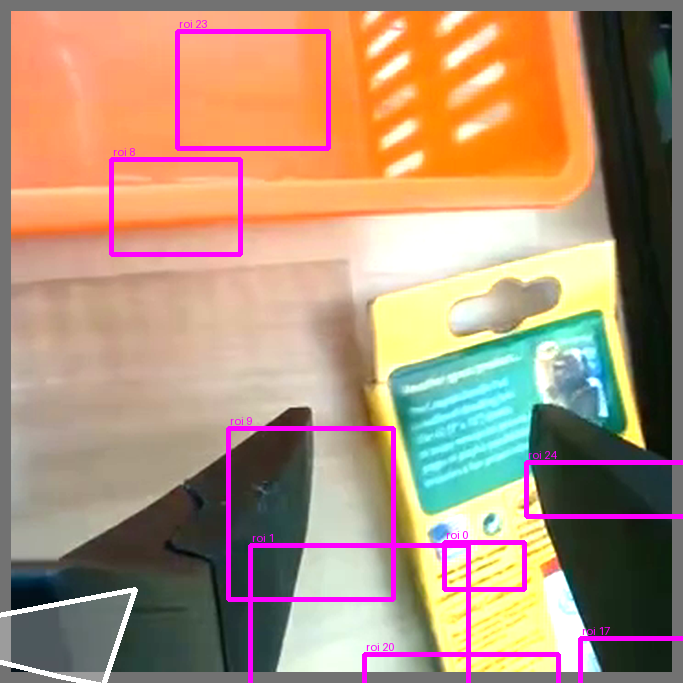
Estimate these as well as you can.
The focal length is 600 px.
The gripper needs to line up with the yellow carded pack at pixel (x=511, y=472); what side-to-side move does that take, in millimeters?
It's 20 millimeters to the right.
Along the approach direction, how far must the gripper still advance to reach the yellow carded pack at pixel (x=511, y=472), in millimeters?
That'd be 26 millimeters.
